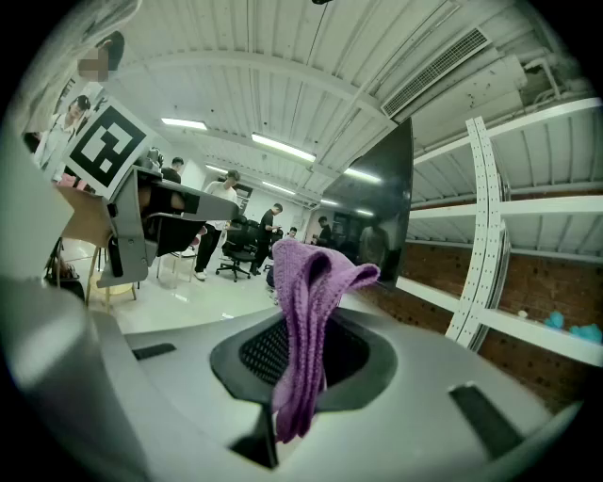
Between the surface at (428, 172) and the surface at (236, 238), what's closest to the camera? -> the surface at (428, 172)
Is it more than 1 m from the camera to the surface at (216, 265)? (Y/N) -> Y
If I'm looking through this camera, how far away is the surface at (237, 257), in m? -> 2.37 m
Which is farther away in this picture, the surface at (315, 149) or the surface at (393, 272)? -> the surface at (315, 149)
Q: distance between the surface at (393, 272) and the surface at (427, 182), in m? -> 1.09 m
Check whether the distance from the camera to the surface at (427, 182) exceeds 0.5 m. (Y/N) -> Y
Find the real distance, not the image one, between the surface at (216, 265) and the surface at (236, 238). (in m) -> 0.74 m
